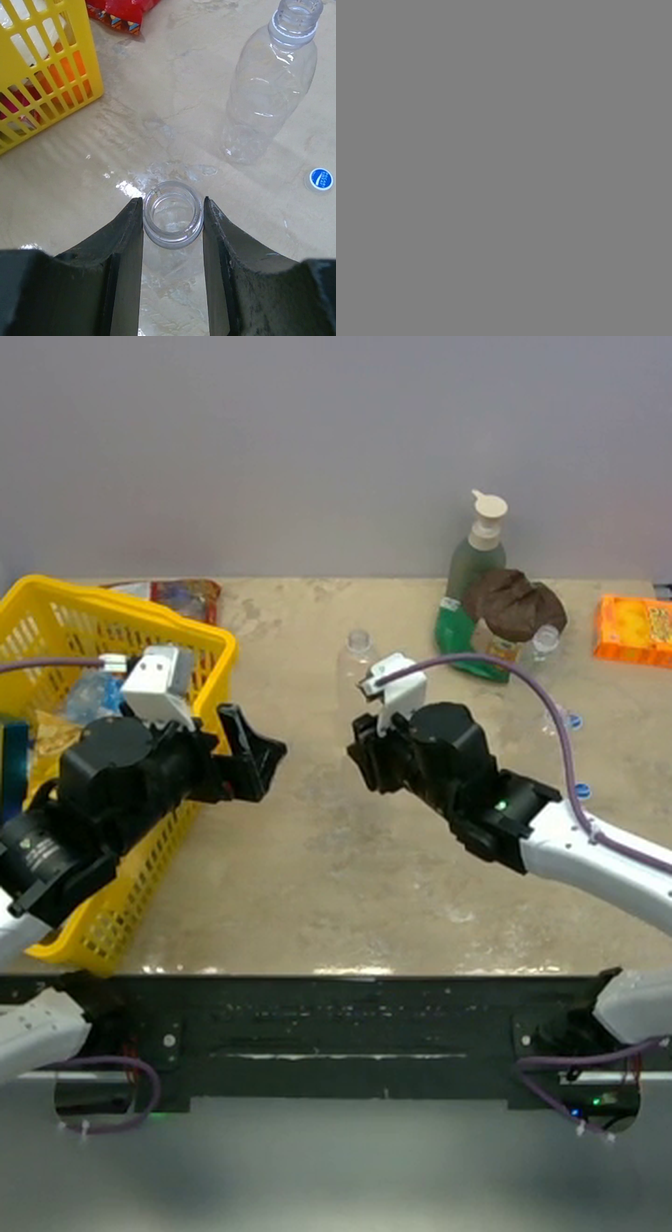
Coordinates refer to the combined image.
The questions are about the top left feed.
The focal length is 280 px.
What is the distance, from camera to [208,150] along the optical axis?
0.366 metres

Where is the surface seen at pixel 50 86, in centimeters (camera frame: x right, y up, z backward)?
(-13.1, 9.1, -31.2)

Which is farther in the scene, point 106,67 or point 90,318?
point 106,67

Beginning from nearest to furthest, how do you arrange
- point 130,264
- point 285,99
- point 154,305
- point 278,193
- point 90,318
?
point 90,318 → point 130,264 → point 285,99 → point 154,305 → point 278,193

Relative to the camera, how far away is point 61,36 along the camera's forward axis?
0.263 meters

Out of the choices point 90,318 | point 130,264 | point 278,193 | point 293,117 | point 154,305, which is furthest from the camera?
point 293,117

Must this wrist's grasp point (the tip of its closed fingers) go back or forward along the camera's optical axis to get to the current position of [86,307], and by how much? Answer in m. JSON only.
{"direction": "back", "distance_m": 0.092}

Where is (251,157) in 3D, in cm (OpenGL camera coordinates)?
(10.9, 1.4, -35.5)

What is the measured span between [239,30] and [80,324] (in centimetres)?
47.2

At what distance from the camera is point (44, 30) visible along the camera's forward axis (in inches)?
9.77

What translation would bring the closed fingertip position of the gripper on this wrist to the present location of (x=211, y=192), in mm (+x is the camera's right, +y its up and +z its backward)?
(51, -10, -198)

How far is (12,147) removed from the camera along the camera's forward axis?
1.237ft

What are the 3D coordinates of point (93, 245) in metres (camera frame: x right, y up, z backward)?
(-0.023, -0.024, -0.085)

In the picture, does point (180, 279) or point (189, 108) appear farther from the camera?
point (189, 108)

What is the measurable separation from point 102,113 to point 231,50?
217 millimetres

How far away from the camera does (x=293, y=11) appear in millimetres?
179

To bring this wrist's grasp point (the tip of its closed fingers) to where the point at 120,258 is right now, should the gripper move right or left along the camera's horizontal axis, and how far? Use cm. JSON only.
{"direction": "left", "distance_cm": 1.7}

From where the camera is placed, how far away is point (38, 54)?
0.876ft

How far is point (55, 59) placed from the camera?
0.931 feet

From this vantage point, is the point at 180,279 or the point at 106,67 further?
the point at 106,67

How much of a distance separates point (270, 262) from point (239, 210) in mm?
280

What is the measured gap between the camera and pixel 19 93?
305 mm

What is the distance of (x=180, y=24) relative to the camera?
0.441 metres

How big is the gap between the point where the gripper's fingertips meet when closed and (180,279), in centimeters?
19.8

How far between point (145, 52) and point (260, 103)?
0.251m

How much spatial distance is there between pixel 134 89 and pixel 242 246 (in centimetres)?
35.5

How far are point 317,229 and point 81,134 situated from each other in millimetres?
329
